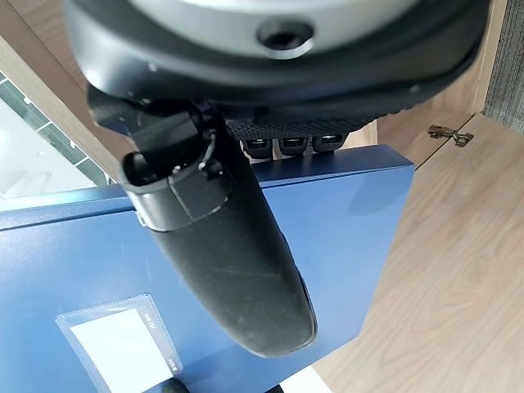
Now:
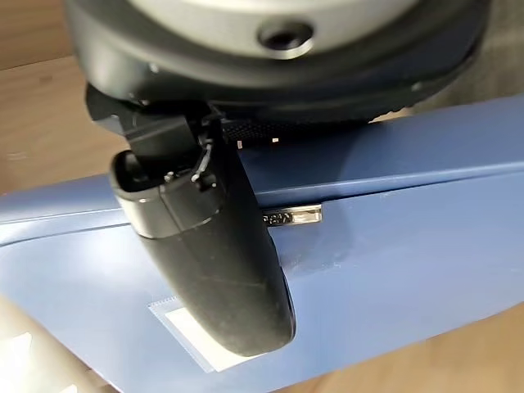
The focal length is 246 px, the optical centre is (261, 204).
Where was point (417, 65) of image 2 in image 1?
on the gripper
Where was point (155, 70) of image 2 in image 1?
on the gripper
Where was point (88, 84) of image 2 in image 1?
on the gripper
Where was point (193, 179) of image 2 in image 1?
moved
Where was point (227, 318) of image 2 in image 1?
moved
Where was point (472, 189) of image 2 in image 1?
out of view
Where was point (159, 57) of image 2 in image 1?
on the gripper
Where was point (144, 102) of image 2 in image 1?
on the gripper
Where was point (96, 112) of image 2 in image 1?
on the gripper
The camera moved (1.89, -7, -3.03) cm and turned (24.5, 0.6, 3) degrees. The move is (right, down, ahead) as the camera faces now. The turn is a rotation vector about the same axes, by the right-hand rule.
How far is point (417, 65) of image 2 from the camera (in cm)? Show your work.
Same point in image 1: it moves with the camera, so can't triangulate
Depth: about 5.2 cm
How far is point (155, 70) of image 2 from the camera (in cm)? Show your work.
Same point in image 1: it moves with the camera, so can't triangulate
Depth: about 4.8 cm
